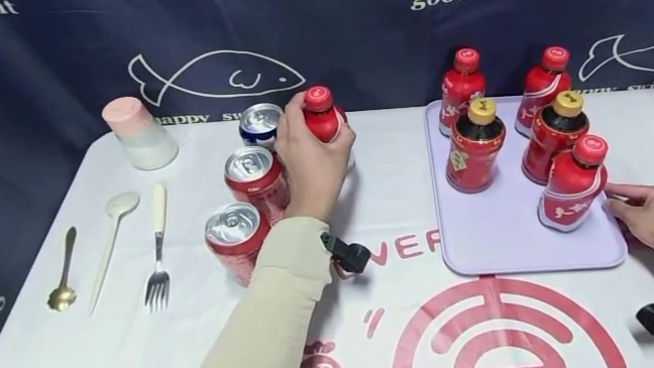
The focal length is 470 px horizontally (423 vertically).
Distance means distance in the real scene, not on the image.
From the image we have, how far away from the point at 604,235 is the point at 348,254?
31.0 centimetres

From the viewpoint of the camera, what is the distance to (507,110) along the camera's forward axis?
0.68 metres

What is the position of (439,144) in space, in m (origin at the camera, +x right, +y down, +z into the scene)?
(0.158, -0.060, 0.660)

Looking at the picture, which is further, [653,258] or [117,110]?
[117,110]

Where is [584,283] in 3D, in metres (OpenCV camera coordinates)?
(0.290, 0.125, 0.526)

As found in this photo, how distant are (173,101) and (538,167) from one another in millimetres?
518

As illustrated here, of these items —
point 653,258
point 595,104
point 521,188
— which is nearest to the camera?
point 653,258

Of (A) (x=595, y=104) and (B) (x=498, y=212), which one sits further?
(A) (x=595, y=104)

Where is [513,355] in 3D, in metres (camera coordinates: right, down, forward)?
(0.189, 0.192, 0.496)

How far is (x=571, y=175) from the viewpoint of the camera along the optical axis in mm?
478

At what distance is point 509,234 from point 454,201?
3.17 inches

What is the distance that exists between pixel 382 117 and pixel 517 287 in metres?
0.32

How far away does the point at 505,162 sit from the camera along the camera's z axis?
624 millimetres

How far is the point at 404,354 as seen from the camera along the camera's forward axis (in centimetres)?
51.8

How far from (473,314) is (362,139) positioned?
30.5 centimetres

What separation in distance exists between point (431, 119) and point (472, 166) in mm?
154

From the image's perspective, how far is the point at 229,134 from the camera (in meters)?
0.74

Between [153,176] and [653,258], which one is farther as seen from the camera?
[153,176]

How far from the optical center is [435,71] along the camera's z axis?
2.049 feet

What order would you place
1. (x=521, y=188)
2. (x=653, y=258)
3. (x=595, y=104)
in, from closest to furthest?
(x=653, y=258)
(x=521, y=188)
(x=595, y=104)

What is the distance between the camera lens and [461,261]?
1.843 feet

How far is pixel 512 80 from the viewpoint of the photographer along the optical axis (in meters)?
0.64

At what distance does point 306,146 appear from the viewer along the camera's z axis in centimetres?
51.0
